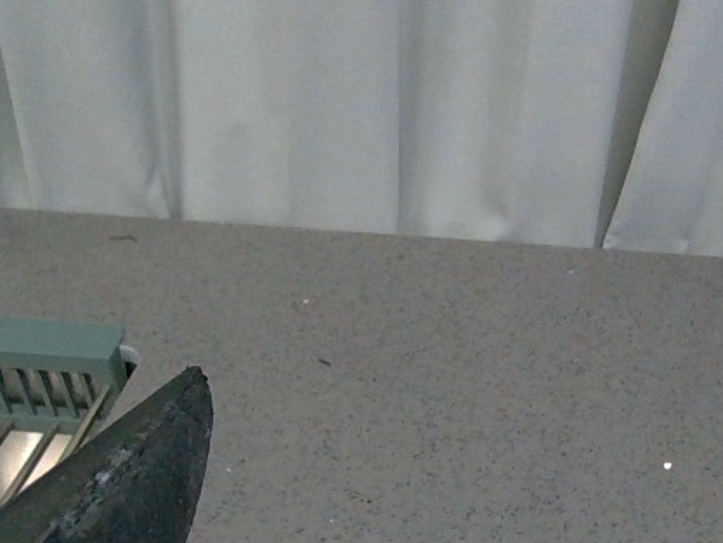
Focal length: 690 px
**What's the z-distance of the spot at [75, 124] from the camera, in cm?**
about 63.9 cm

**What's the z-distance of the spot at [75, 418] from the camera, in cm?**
about 50.9 cm

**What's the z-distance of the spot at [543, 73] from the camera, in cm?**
about 55.0 cm

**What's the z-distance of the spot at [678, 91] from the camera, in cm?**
about 53.4 cm

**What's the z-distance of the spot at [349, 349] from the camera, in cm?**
about 52.4 cm

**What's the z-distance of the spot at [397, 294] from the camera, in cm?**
about 58.0 cm

